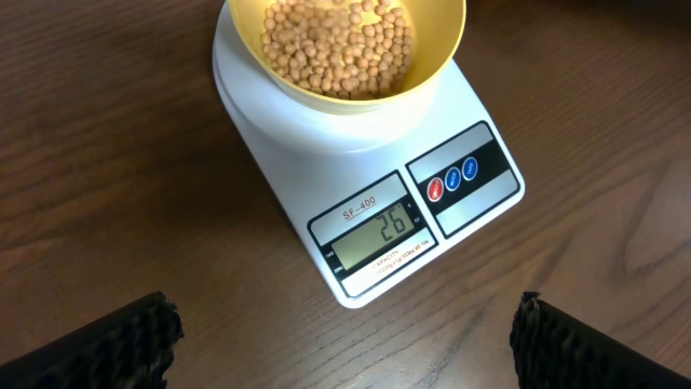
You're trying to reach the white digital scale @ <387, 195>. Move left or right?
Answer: Looks like right.
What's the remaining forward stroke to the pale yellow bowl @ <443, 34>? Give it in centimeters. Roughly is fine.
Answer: That'd be 14 centimeters.
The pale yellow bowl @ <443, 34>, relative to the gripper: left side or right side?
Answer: Should be right.
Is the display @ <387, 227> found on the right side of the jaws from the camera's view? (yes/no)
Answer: yes
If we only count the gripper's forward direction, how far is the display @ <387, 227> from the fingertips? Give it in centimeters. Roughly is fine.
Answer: About 12 centimeters, forward only.
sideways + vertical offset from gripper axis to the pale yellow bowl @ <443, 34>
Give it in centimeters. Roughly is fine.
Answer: Go 5 centimeters right and 7 centimeters up.
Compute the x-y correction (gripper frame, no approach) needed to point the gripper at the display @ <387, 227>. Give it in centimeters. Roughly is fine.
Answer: Move 2 centimeters right and 4 centimeters down.
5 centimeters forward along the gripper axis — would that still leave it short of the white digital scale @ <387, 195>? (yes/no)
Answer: yes
